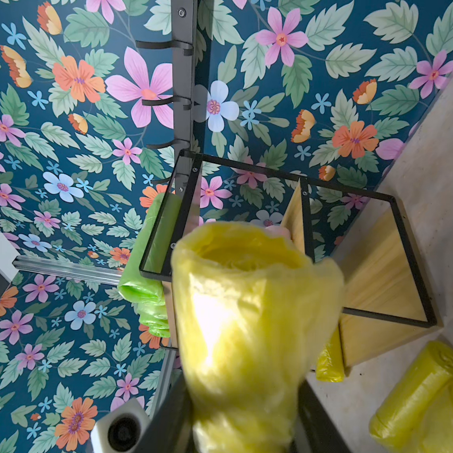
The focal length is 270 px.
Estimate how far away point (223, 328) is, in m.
0.071
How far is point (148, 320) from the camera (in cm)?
43.0
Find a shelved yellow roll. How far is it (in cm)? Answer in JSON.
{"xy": [257, 300], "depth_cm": 6.7}
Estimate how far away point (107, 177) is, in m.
0.613
